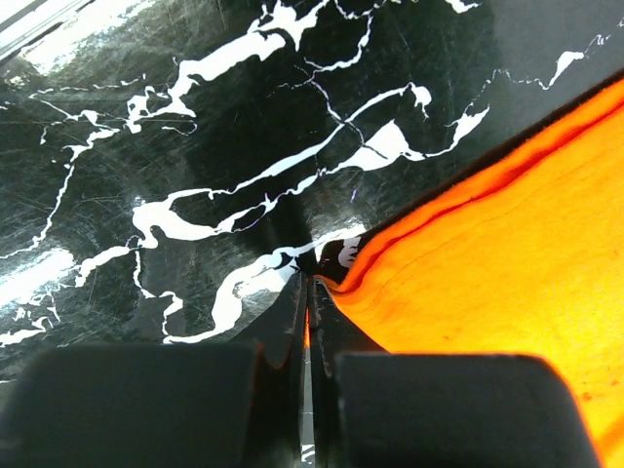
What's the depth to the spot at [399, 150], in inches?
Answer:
Close to 5.0 in.
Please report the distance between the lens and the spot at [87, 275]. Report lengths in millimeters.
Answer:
Depth: 134 mm.
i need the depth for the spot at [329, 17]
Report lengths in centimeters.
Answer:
10.0 cm, roughly.
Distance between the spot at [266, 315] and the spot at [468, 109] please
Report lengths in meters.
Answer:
Around 0.090 m.
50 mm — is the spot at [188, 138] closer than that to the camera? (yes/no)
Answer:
no
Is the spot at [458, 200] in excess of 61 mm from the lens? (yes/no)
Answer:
yes
